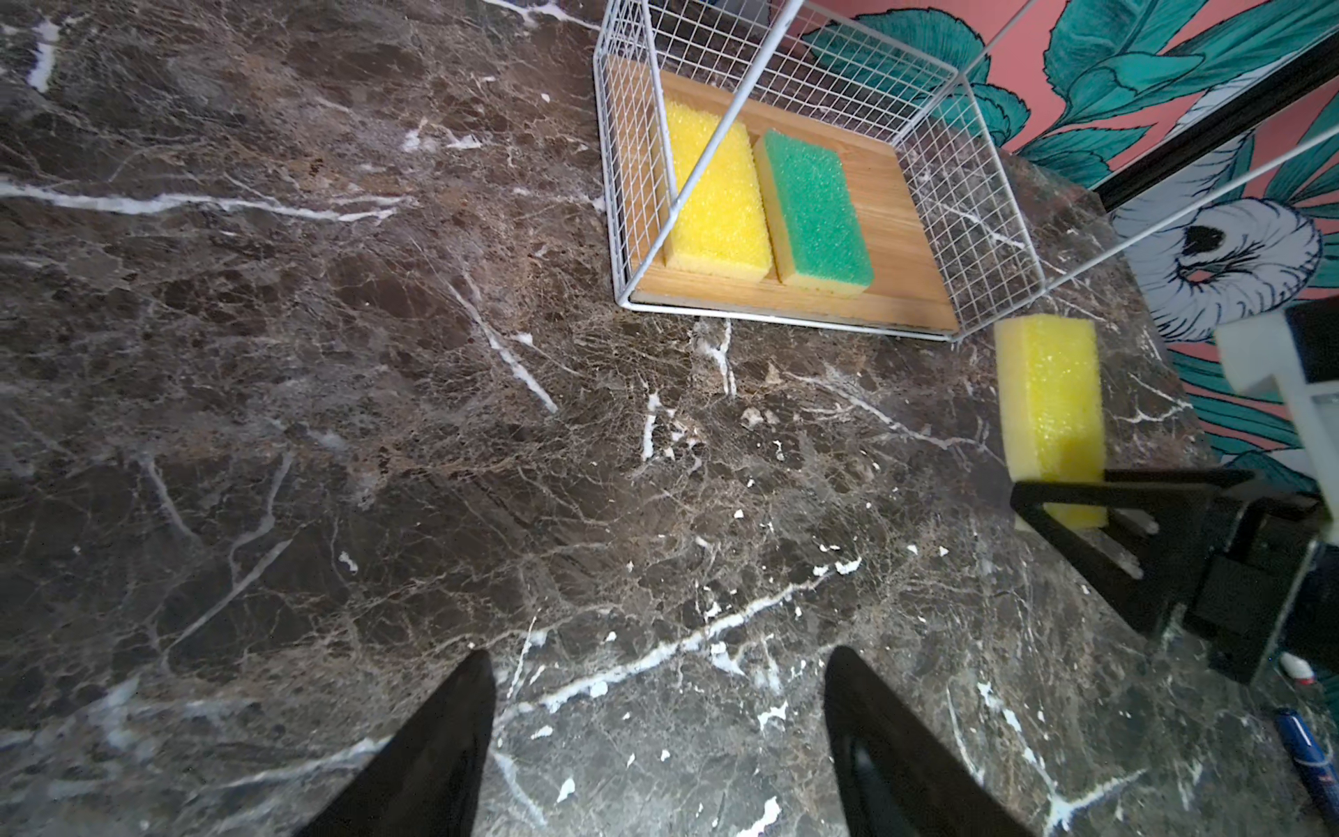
I need the width of the soft yellow foam sponge located at 1043,347. I need it in cm.
Answer: about 6.0 cm
Determine whether the shelved green sponge located at 820,251 or the soft yellow foam sponge located at 1043,347 is closer to the camera.
Answer: the soft yellow foam sponge
What is the length of the soft yellow foam sponge located at 1043,347 at its widest or tallest, whichever is longer (cm)?
Answer: about 8.6 cm
